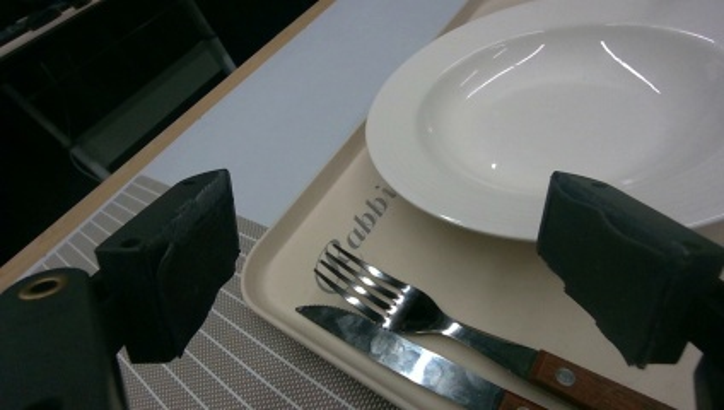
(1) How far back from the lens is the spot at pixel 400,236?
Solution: Looks like 20.6 cm.
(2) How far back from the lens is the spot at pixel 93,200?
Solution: Looks like 38.4 cm.
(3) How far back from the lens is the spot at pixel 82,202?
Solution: Looks like 39.5 cm.
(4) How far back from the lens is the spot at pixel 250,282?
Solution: Looks like 20.8 cm.
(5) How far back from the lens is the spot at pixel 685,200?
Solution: Looks like 13.9 cm.
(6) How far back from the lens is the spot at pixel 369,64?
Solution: Looks like 36.9 cm.
